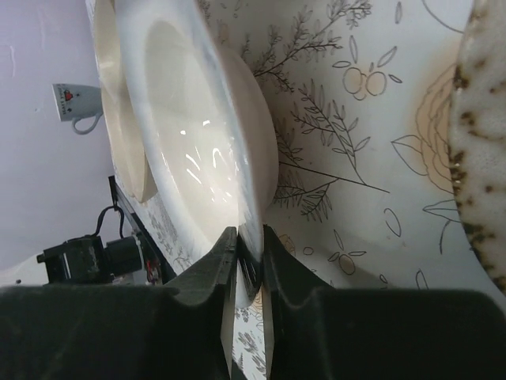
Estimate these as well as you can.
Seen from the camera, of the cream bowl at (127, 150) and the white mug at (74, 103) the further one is the white mug.
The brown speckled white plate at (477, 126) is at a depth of 7.5 centimetres.
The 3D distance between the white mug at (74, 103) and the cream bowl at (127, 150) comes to 32.1 centimetres.
